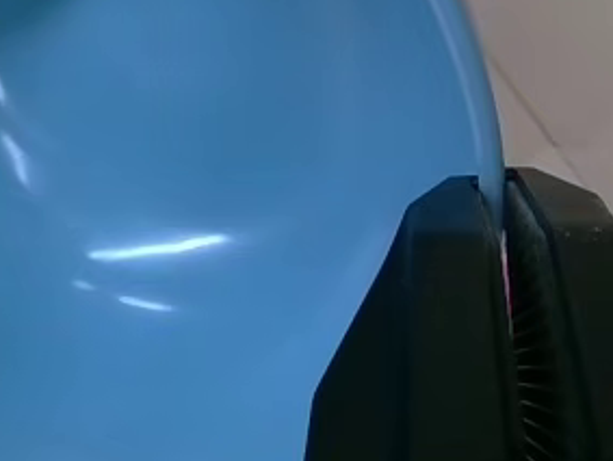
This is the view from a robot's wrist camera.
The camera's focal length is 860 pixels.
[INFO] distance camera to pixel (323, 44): 12.7cm
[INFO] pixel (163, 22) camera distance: 14.1cm
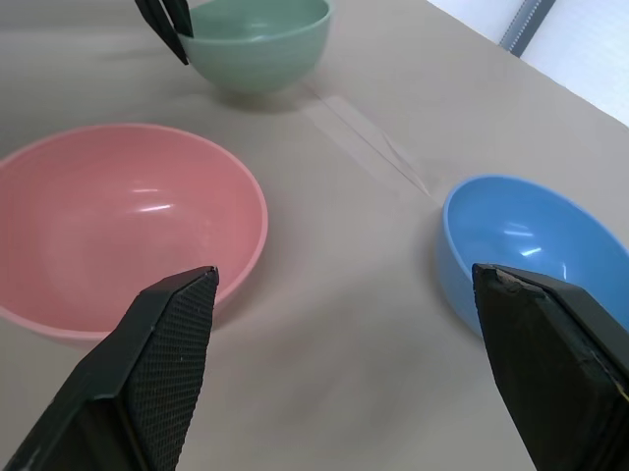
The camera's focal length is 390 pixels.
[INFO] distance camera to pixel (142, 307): 7.2cm
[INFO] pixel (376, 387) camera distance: 21.9cm
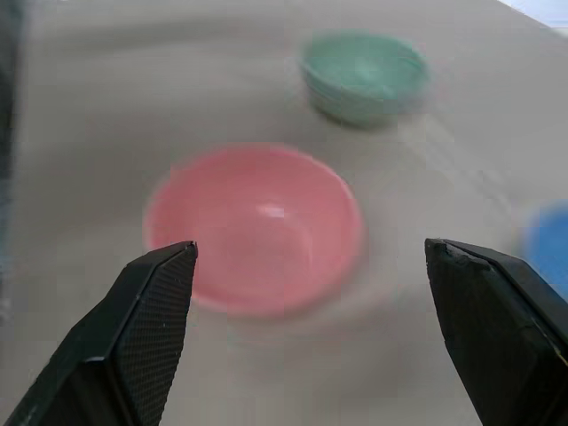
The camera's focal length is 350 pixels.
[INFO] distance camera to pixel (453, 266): 8.4cm
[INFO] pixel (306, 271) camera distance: 25.8cm
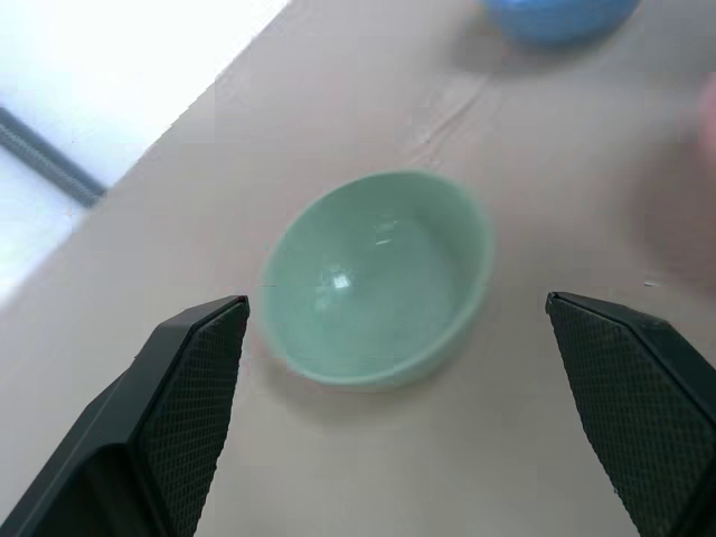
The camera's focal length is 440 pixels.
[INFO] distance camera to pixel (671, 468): 6.4cm
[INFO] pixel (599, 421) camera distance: 8.2cm
